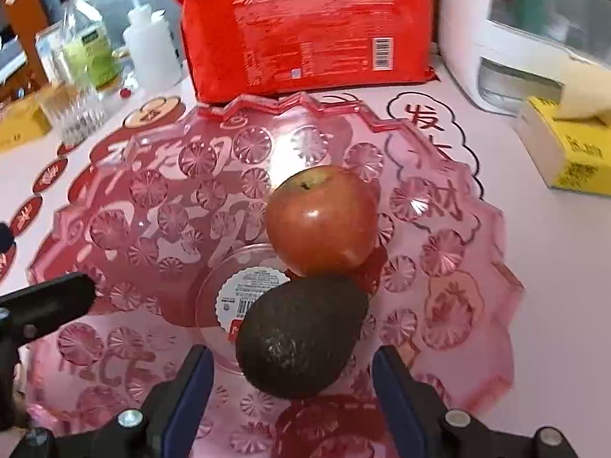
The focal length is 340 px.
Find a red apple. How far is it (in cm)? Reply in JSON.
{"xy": [320, 218], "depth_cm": 17.6}
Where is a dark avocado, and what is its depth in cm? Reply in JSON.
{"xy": [296, 340], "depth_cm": 14.7}
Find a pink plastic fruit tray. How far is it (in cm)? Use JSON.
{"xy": [163, 220], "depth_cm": 24.0}
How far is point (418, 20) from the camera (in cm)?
28.4
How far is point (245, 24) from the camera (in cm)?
27.6
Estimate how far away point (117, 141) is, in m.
0.35
